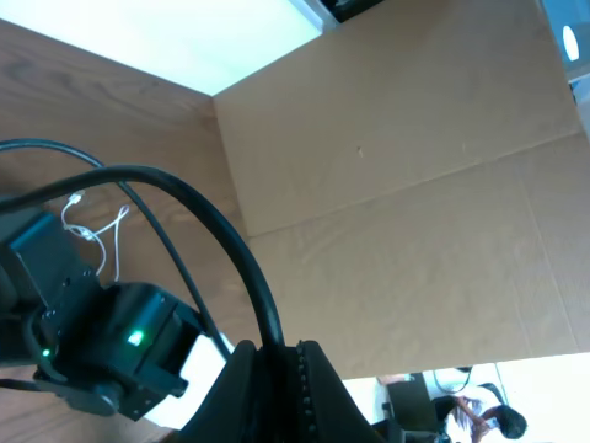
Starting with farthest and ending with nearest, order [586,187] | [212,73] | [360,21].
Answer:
[212,73] > [360,21] > [586,187]

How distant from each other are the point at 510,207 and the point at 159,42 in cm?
77.4

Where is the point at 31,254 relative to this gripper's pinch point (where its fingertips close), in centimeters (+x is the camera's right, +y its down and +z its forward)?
(-14.9, -1.5, 13.0)

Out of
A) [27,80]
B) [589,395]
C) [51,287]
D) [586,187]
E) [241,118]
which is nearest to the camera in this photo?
[51,287]

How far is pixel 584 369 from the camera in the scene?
3039 millimetres

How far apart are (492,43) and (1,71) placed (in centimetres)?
86.6

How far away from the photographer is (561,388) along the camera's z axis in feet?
10.206

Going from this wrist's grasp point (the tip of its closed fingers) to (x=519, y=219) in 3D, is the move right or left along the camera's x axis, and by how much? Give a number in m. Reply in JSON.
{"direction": "right", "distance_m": 0.439}

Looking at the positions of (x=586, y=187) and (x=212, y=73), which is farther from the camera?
(x=212, y=73)

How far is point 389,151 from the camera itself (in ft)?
2.933

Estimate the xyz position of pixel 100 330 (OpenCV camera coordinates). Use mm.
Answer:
(-130, 73, 260)

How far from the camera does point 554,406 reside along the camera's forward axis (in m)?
3.122

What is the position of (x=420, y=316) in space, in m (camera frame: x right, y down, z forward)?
(0.275, 0.209, 0.885)

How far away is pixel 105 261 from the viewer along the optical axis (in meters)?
0.665

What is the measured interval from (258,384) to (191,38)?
0.873m

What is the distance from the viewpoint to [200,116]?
3.386 ft

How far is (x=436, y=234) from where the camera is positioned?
860 mm

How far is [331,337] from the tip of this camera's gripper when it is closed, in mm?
927

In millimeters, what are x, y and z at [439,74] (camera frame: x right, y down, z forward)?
(298, -304, 836)

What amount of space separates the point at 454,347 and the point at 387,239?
0.266 meters

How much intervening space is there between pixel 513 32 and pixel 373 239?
0.489m

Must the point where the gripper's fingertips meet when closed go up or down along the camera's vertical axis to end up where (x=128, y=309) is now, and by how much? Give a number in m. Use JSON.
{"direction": "down", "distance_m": 0.027}

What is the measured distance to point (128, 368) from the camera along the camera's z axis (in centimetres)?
24.4

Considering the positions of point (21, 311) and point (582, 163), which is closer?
point (21, 311)

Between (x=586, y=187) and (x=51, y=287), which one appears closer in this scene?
(x=51, y=287)

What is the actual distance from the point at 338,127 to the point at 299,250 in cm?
31.4

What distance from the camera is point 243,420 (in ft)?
0.201
